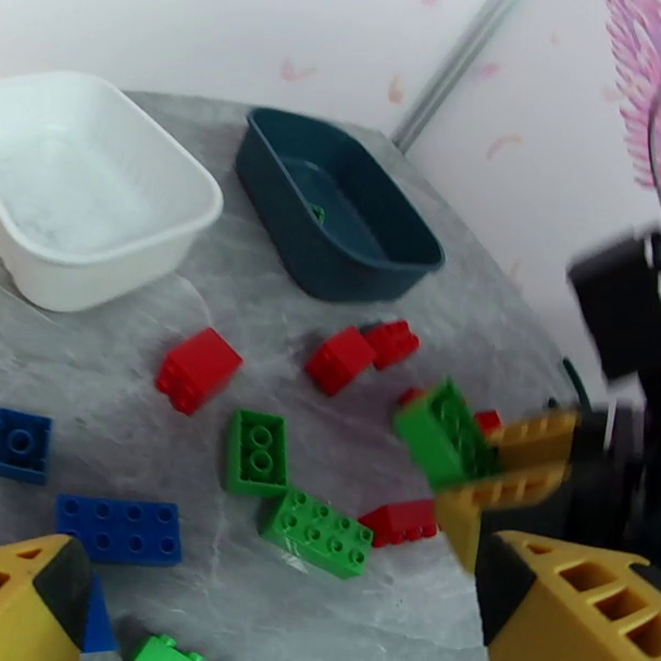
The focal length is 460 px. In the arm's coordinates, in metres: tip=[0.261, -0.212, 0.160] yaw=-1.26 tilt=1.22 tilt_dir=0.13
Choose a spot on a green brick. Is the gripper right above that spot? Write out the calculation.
Green brick: pixel (306, 526)
Where the gripper would land: (156, 611)
Error right in the picture: about 0.077 m
Error up in the picture: about 0.056 m
Picture right, in the arm's axes = (cos(yaw), sin(yaw)) = (cos(-1.26), sin(-1.26)) = (0.306, -0.952)
Picture up, in the arm's axes = (-sin(yaw), cos(yaw)) = (0.952, 0.306)
Move = error right * picture right + error up * picture up = 0.077 * (0.306, -0.952) + 0.056 * (0.952, 0.306) = (0.077, -0.056) m
Target = tip + move = (0.261, -0.212) + (0.077, -0.056) = (0.338, -0.268) m
Length of the move = sqrt(0.077^2 + (-0.056)^2) = 0.095 m
Lined up (within 0.02 m)? 0.095 >= 0.02, so no
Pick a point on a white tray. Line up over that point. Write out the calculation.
White tray: pixel (91, 202)
Where the gripper would land: (156, 611)
Error right in the picture: about -0.107 m
Error up in the picture: about 0.285 m
Picture right, in the arm's axes = (cos(yaw), sin(yaw)) = (cos(-1.26), sin(-1.26)) = (0.306, -0.952)
Picture up, in the arm's axes = (-sin(yaw), cos(yaw)) = (0.952, 0.306)
Move = error right * picture right + error up * picture up = -0.107 * (0.306, -0.952) + 0.285 * (0.952, 0.306) = (0.239, 0.189) m
Target = tip + move = (0.261, -0.212) + (0.239, 0.189) = (0.500, -0.023) m
Length of the move = sqrt(0.239^2 + 0.189^2) = 0.305 m
Lined up to begin with (within 0.02 m)? 0.305 >= 0.02, so no
